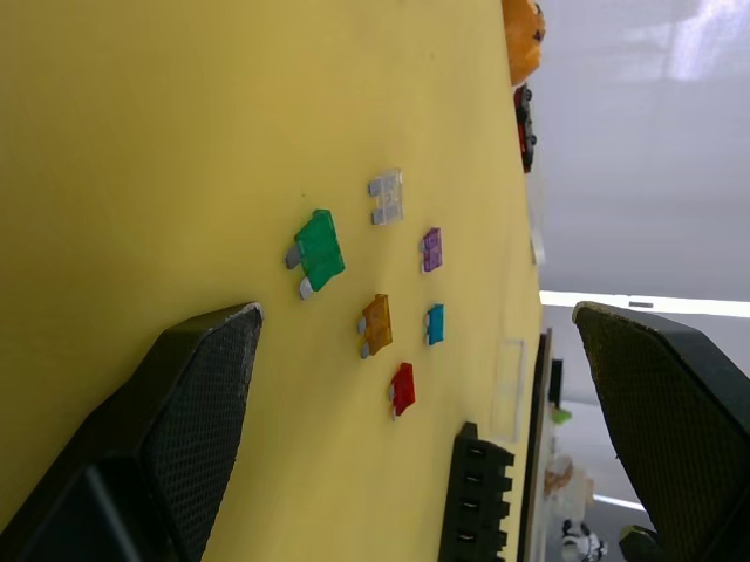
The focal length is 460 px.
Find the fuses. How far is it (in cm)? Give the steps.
Pixel: (375, 322)
Edge pixels: (371, 300), (377, 352)
Span in the image = √((377 − 371)² + (352 − 300)²) = 52 px
Actual span ≈ 1.9 cm
Depth = focal length × actual span / span in the image = 460 × 1.9 / 52 = 16.8 cm
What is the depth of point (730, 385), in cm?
6.0
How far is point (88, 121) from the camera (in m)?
0.070
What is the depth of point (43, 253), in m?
0.065
